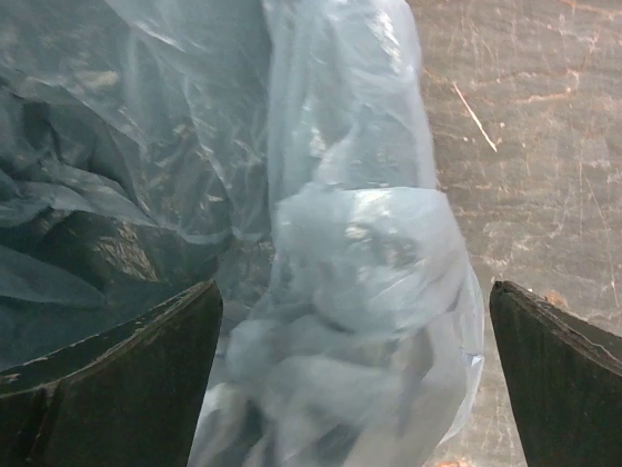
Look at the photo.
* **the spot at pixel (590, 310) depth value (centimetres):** 37.8
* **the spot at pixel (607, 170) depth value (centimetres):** 38.8
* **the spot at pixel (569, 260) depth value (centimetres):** 38.2
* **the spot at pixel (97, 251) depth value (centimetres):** 30.1
